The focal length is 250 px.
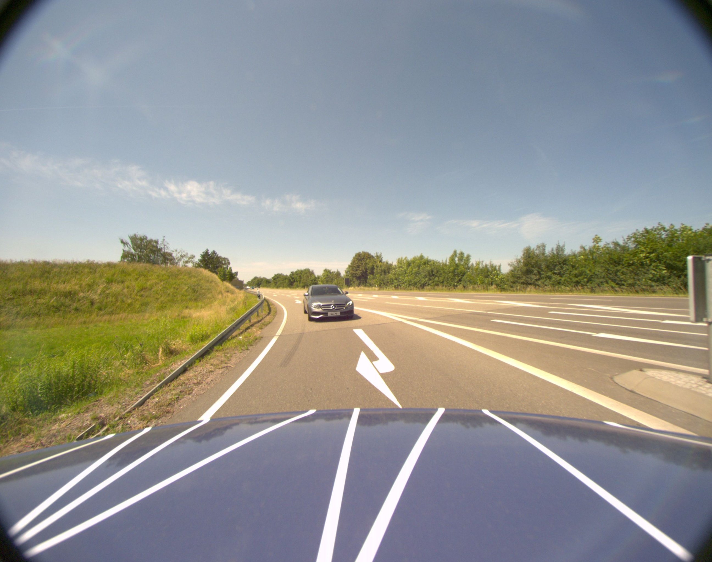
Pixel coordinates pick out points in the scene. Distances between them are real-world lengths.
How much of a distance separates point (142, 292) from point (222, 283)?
20.9m

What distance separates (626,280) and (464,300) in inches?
452

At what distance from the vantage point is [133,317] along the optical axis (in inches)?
1070

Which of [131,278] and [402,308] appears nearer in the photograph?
[402,308]

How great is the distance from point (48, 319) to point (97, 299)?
178 inches

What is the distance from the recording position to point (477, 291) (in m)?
28.9

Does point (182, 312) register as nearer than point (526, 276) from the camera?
No

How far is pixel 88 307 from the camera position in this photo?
26685mm

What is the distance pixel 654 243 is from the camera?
703 inches

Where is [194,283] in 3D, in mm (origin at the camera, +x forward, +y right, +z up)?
(41219, -26911, 49)

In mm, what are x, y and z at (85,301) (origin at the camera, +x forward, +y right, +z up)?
(27222, -29668, -1944)

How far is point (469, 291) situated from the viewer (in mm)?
29885

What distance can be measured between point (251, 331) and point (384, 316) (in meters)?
5.66

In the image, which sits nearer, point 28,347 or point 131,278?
point 28,347

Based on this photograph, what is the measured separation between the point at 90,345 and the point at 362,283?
4673 centimetres

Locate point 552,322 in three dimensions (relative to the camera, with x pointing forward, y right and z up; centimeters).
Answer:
(853, 667, -133)

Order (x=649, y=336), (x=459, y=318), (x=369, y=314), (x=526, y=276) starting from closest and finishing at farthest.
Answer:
(x=649, y=336) < (x=459, y=318) < (x=369, y=314) < (x=526, y=276)

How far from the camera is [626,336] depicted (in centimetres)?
648

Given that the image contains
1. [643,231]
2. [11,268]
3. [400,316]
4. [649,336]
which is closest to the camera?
[649,336]

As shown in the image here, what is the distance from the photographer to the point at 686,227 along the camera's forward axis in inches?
661

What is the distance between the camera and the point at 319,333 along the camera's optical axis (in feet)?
26.6

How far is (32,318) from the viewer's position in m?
23.3

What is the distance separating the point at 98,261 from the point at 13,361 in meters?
29.9
